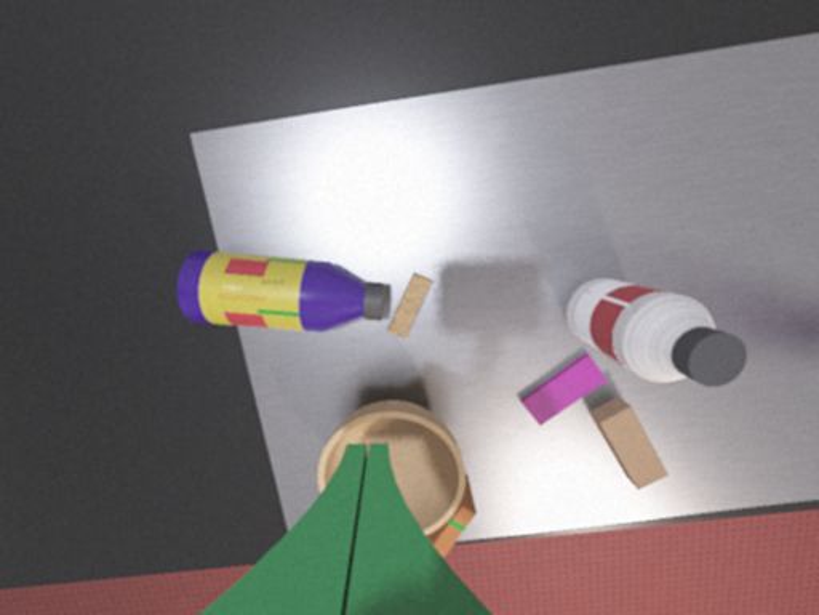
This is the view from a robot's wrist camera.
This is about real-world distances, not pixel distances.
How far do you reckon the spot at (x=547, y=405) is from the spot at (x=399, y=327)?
0.151 metres.
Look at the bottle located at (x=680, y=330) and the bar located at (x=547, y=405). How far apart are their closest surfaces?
0.010 metres.
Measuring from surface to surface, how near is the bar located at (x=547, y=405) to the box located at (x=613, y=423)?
0.018 metres.
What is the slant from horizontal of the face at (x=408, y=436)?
0°.
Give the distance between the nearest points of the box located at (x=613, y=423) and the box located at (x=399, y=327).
0.181 metres.
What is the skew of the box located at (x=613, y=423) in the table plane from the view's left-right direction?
58°.
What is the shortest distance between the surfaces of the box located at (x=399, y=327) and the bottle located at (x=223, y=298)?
0.010 metres.
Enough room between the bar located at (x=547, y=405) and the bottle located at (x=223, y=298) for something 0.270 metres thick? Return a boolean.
False
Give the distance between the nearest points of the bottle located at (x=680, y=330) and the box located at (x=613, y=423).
0.053 metres.
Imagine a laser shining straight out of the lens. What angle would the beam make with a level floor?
78°.
